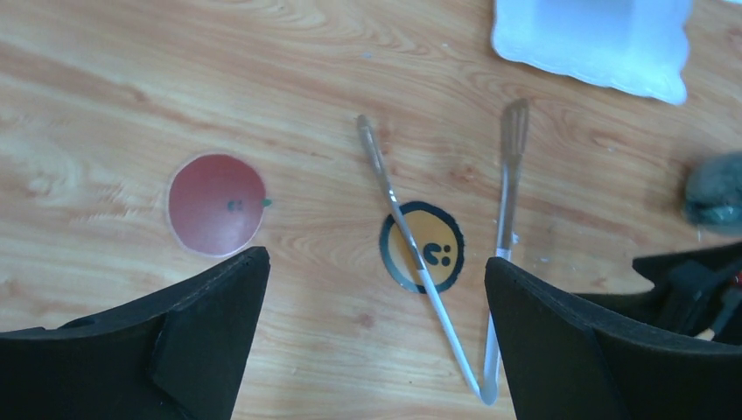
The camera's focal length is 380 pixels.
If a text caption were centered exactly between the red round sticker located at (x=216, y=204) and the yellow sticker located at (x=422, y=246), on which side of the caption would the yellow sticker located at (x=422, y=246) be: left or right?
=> right
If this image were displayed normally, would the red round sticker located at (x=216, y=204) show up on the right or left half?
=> left
